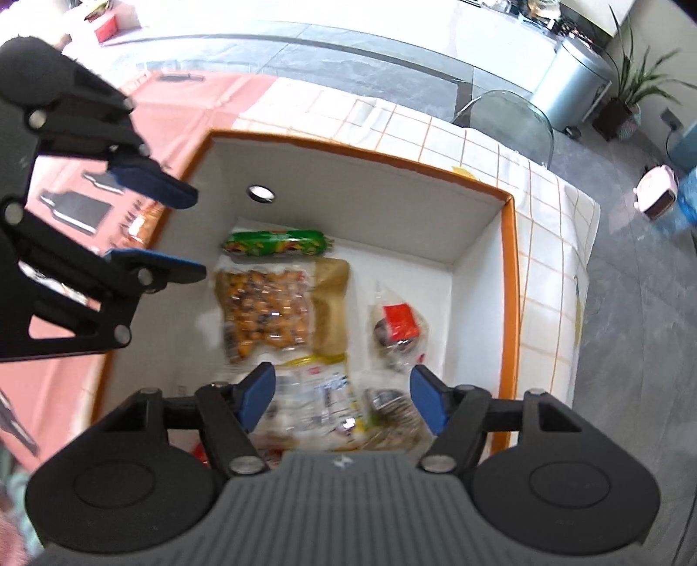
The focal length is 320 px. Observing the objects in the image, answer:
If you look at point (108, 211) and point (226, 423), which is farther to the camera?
point (108, 211)

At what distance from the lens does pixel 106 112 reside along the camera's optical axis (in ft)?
0.329

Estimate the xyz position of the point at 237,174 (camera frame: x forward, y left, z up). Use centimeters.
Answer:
(23.0, 8.1, 9.2)

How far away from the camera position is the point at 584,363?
0.709 metres

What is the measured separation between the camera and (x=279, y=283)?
0.259 meters

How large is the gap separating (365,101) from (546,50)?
4.299ft

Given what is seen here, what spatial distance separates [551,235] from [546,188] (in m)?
0.081

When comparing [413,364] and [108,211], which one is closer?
[413,364]

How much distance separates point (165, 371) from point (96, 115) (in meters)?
0.178

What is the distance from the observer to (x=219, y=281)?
26.5cm

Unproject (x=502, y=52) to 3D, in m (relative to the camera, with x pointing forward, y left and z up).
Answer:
(1.032, -0.714, 1.087)

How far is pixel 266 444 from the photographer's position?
0.694 feet

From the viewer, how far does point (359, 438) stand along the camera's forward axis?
21.9cm

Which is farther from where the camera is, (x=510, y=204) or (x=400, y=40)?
(x=400, y=40)

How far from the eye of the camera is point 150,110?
1.143 feet

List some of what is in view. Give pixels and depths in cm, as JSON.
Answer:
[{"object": "box", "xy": [508, 279], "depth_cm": 18.2}]

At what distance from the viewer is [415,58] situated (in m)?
1.126

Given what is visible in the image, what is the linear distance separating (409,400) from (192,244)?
191 millimetres
